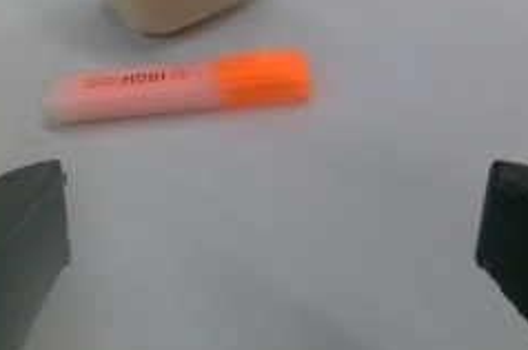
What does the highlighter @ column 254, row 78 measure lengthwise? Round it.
12 centimeters.
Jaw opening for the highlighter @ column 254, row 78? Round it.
2 centimeters.
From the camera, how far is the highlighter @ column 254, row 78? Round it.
21 centimeters.
